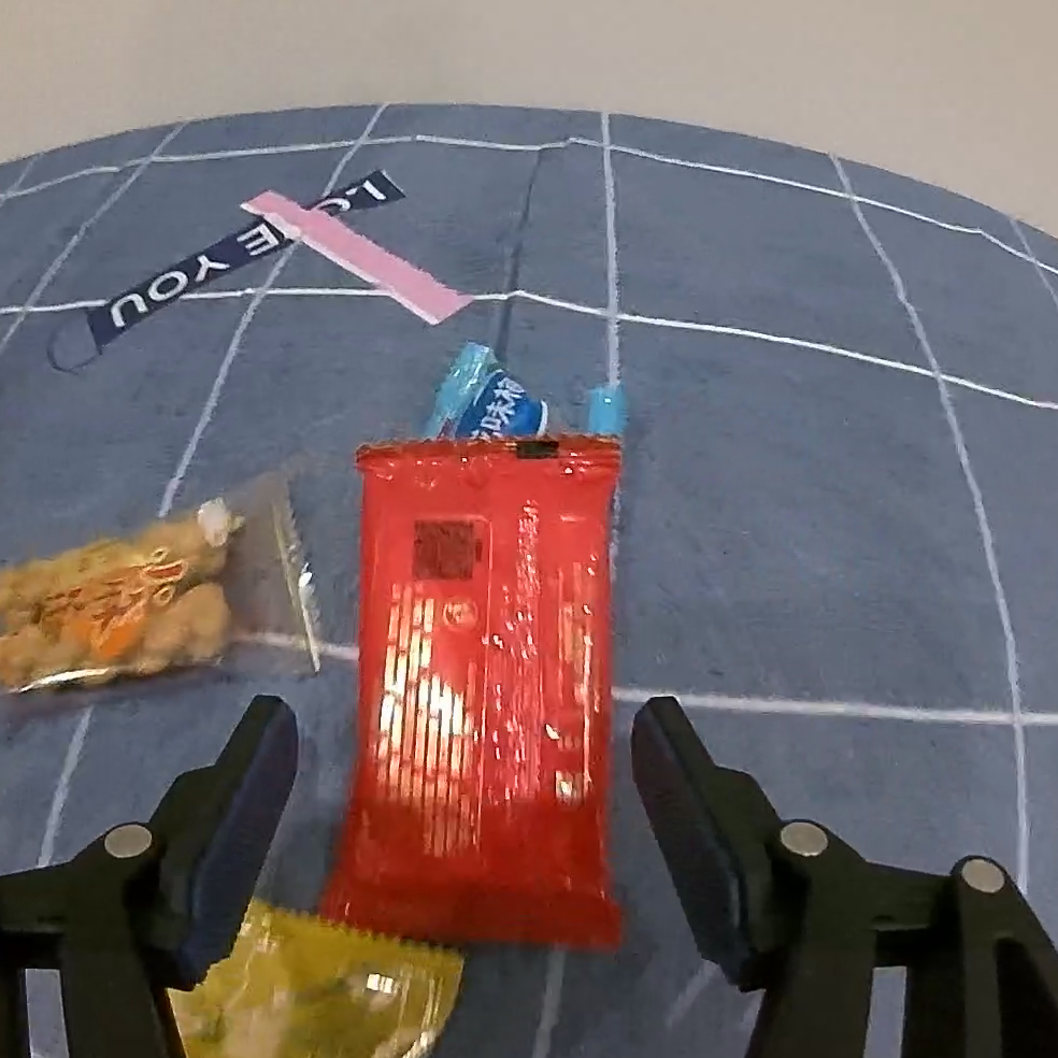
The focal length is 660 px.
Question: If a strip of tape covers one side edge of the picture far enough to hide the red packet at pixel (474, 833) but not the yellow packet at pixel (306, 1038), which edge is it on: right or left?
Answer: right

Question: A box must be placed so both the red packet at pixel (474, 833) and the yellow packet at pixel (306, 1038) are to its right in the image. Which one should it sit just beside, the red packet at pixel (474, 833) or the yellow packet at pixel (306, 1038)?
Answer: the yellow packet

